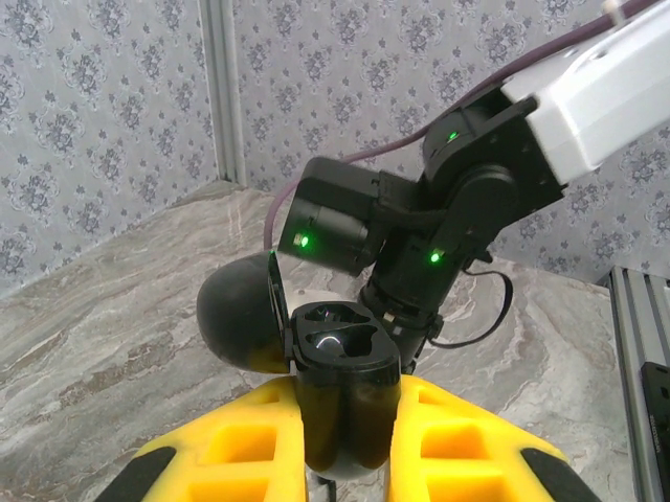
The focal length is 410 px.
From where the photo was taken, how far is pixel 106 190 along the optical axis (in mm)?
634

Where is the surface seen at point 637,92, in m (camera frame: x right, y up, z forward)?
(0.142, 0.074, 0.190)

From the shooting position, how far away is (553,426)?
403mm

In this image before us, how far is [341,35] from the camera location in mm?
667

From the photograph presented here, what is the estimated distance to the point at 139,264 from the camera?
0.586 meters

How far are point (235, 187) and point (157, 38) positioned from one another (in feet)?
0.924

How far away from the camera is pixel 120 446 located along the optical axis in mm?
363

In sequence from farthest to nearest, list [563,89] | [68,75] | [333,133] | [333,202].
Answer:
[333,133] → [68,75] → [333,202] → [563,89]

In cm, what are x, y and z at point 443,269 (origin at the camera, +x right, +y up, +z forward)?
(6.6, -1.1, 24.5)

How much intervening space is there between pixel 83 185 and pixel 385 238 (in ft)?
1.754

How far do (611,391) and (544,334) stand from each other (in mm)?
93

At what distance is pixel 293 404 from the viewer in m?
0.078

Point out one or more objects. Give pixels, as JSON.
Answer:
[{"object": "open black charging case", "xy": [337, 350]}]

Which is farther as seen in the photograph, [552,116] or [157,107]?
[157,107]

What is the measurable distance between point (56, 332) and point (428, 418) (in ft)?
1.724

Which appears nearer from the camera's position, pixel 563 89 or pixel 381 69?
pixel 563 89

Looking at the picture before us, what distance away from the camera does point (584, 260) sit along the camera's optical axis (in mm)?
667

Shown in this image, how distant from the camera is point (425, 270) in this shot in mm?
247
